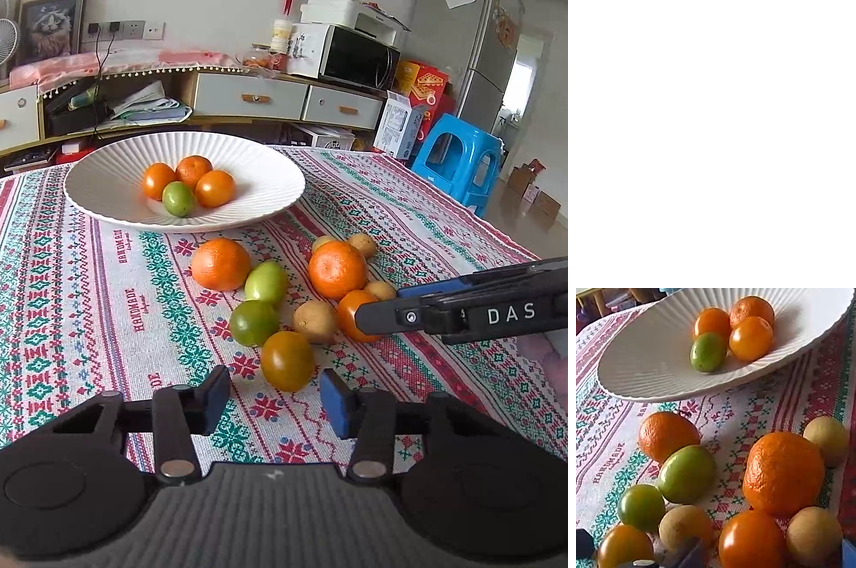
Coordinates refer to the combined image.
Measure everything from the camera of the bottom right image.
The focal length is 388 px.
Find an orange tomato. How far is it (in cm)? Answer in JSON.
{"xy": [752, 549], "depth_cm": 15.7}
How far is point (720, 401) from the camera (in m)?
0.264
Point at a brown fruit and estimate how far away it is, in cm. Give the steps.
Pixel: (813, 535)
Edge pixels: (792, 554), (835, 516)
Span in the image = sqrt((835 - 792)^2 + (554 - 516)^2) = 57 px
Actual span ≈ 2.5 cm
Distance from the camera = focal length * actual span / span in the image = 388 * 2.5 / 57 = 17.0 cm
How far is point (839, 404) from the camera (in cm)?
23.7
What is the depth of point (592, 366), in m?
0.393
